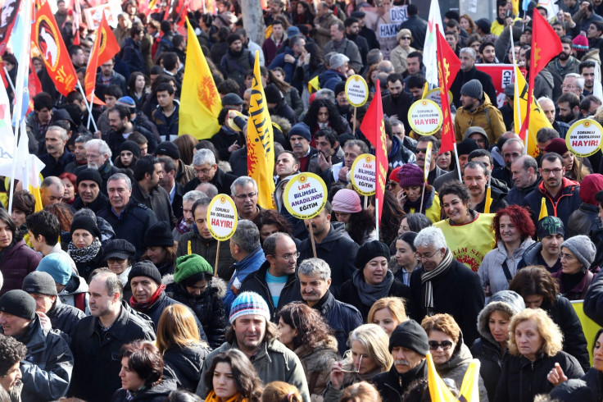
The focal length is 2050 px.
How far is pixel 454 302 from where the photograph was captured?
1399 centimetres

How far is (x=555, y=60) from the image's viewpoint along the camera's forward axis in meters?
29.1

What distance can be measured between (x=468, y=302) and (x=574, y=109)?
1060cm

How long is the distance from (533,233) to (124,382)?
16.7 feet

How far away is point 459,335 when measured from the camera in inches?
458

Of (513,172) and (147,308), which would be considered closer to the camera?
(147,308)

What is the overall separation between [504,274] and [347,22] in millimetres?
18818

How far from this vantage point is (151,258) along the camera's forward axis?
17.0m

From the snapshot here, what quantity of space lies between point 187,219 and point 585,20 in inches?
723

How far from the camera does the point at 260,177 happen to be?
20.0 m

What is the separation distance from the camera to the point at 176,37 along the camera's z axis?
110ft

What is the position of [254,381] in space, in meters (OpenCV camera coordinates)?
(-0.25, 0.95, 10.75)

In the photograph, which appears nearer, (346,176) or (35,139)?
(346,176)

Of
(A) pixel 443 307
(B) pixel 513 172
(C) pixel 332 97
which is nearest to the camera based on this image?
(A) pixel 443 307

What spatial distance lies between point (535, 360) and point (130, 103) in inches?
602

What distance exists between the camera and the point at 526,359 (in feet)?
37.6

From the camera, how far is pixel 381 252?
47.1 feet

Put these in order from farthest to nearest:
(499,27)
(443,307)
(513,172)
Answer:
(499,27), (513,172), (443,307)

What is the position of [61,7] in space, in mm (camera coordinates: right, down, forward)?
(-4404, -3546, 37625)

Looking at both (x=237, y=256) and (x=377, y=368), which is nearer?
(x=377, y=368)

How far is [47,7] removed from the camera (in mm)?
25859

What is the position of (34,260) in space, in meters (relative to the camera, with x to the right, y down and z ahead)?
(-2.07, 0.46, 15.87)

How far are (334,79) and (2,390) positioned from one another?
17.9 meters
